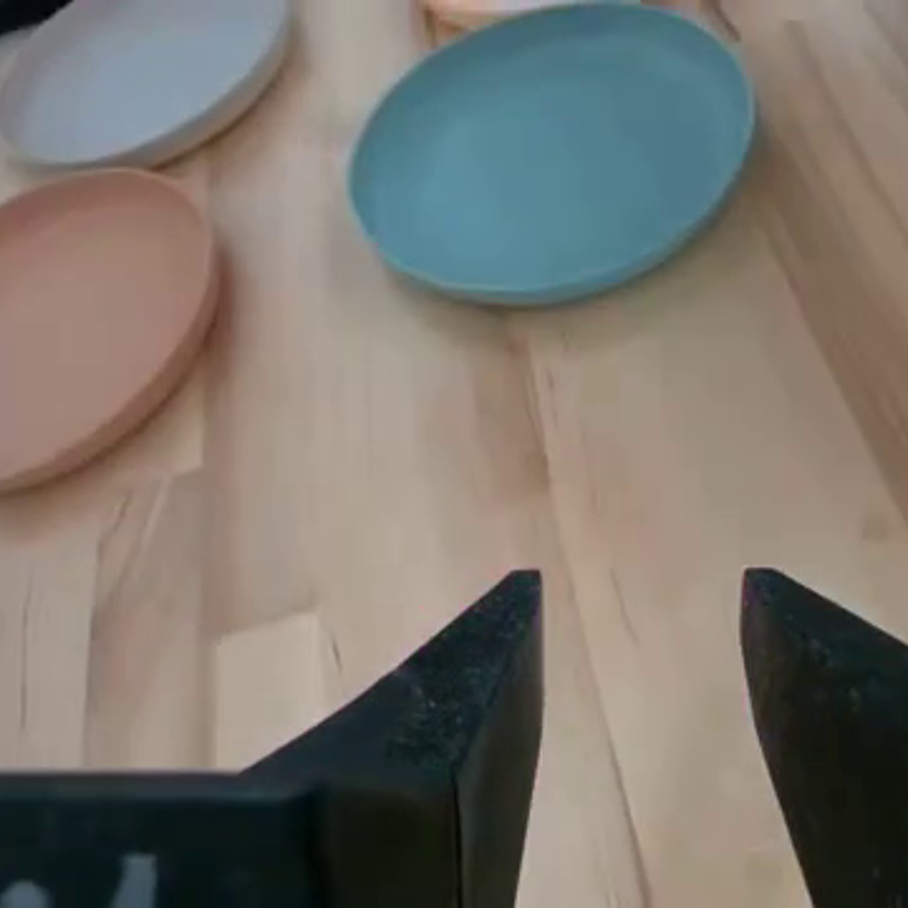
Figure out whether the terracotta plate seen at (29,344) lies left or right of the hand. Going by the photo, left.
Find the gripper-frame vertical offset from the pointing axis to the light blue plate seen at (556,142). It's 6.0 cm up in the gripper's frame.
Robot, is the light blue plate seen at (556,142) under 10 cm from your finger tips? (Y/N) N
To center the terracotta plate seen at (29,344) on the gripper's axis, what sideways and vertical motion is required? Move 27.2 cm left and 2.9 cm down.
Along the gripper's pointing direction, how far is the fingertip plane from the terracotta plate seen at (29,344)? Close to 28.6 cm.
